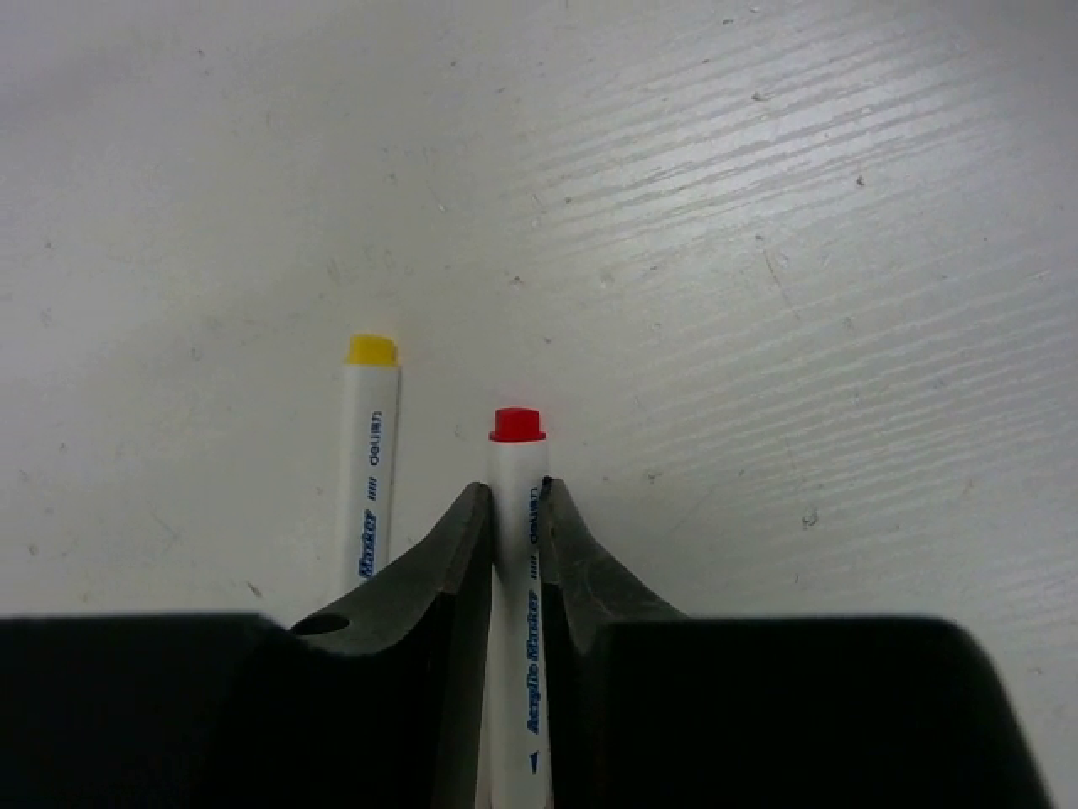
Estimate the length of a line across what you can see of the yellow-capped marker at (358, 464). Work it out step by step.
Real size ≈ 1.2 cm
Endpoints: (340, 464), (393, 466)
Apparent size = sqrt((393 - 340)^2 + (466 - 464)^2) = 53 px
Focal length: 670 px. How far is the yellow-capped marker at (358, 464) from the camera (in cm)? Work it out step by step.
Depth = focal length * real size / apparent size = 670 * 1.2 / 53 = 15.2 cm
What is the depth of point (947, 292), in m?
0.14
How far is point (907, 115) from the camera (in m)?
0.13
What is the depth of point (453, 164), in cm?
15.1
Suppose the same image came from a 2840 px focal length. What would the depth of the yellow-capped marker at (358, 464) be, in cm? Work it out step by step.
Depth = focal length * real size / apparent size = 2840 * 1.2 / 53 = 64.3 cm
